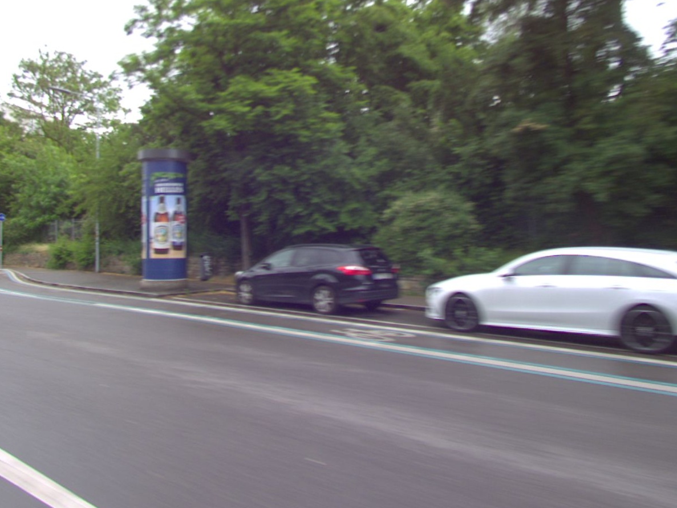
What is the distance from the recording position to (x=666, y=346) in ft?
26.8

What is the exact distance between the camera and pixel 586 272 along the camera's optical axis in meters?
8.89

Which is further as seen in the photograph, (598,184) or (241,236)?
(241,236)

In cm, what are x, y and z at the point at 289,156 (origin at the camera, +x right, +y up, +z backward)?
(-157, 300, -1796)

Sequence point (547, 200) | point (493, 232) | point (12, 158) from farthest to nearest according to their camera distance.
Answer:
point (12, 158), point (493, 232), point (547, 200)

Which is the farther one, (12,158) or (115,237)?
(12,158)

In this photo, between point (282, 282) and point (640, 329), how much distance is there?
281 inches

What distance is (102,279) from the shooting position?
2266 centimetres

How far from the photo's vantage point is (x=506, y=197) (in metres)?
16.4

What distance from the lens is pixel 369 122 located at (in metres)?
21.5

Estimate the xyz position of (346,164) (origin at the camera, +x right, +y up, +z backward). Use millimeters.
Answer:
(228, 2714, -17666)

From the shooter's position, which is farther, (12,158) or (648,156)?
(12,158)

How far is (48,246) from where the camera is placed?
28455 millimetres

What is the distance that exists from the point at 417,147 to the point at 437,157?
0.92 m

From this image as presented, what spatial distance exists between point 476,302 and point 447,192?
627cm

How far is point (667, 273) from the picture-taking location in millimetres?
8274

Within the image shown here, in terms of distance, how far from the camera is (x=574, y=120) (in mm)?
13751

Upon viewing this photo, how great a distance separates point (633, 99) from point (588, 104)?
94 centimetres

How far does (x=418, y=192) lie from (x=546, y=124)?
5836 millimetres

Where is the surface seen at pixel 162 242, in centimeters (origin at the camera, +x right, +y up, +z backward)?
(-524, 31, -1653)

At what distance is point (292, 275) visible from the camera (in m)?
12.5

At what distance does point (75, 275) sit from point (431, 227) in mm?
17726

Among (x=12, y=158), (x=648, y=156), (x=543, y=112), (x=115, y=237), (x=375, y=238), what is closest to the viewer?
(x=648, y=156)
